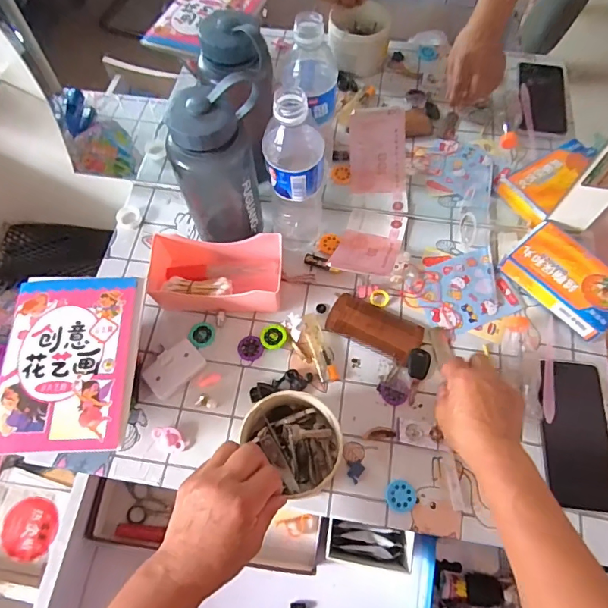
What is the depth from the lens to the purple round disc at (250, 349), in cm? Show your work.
Edges: (244, 337), (255, 361)
Actual size across the view ≈ 3.1 cm
Size in the image = √((255 - 244)² + (361 - 337)²) = 26 px
Focal length ≈ 440 px
Distance = focal length × actual size / size in the image = 440 × 3.1 / 26 = 52.5 cm
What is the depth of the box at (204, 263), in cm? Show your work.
Edges: (147, 272), (281, 272)
Actual size across the view ≈ 16.2 cm
Size in the image = 281 - 147 = 134 px
Distance = focal length × actual size / size in the image = 440 × 16.2 / 134 = 53.2 cm
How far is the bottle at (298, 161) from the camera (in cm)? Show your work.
Edges: (289, 87), (300, 252)
Actual size across the view ≈ 18.4 cm
Size in the image = √((300 - 289)² + (252 - 87)²) = 165 px
Distance = focal length × actual size / size in the image = 440 × 18.4 / 165 = 49.1 cm
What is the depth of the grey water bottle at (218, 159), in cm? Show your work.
Edges: (227, 75), (233, 242)
Actual size across the view ≈ 18.8 cm
Size in the image = √((233 - 227)² + (242 - 75)²) = 167 px
Distance = focal length × actual size / size in the image = 440 × 18.8 / 167 = 49.5 cm
